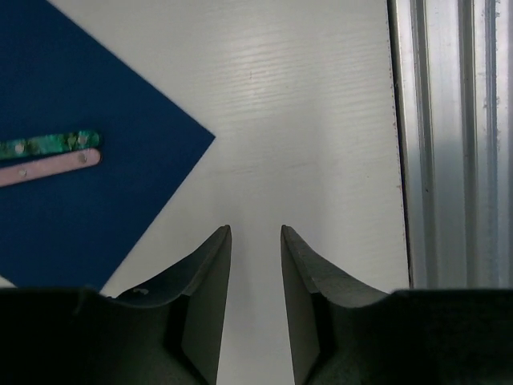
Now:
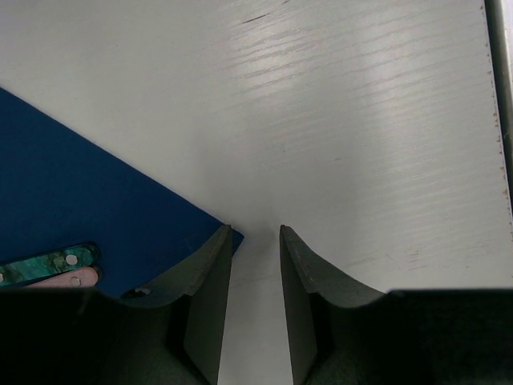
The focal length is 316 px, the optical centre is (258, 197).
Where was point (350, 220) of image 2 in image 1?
[291, 137]
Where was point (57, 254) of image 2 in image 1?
[71, 134]
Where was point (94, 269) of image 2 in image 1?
[98, 150]
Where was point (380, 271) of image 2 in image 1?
[308, 178]
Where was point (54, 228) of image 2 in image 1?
[72, 117]
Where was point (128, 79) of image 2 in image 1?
[150, 12]
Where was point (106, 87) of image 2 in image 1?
[132, 15]
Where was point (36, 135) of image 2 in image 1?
[72, 43]
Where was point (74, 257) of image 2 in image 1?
[85, 138]
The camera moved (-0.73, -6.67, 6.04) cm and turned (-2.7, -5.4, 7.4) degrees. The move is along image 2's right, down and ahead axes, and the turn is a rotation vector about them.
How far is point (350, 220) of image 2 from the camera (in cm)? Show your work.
In image 1: (291, 137)
Lens distortion: small
With the camera's turn undone = (291, 137) rotated by (2.7, 5.4, -7.4) degrees = (313, 115)
Disparity in y = 115 - 220 = -105 px
Pixels from centre = 115 - 197 = -82 px
Depth = (focal length * move down - pixels from centre * move ahead) / disparity = (316 * (-6.67) - (-82) * 6.04) / (-105) = (-2107.72 - (-495.28)) / (-105) = -1612.44 / (-105) = 15.4 cm
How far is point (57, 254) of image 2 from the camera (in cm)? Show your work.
In image 1: (71, 134)
Lens distortion: small
With the camera's turn undone = (71, 134) rotated by (2.7, 5.4, -7.4) degrees = (101, 144)
Disparity in y = 144 - 254 = -110 px
Pixels from centre = 144 - 197 = -53 px
Depth = (focal length * move down - pixels from centre * move ahead) / disparity = (316 * (-6.67) - (-53) * 6.04) / (-110) = (-2107.72 - (-320.12)) / (-110) = -1787.6 / (-110) = 16.3 cm
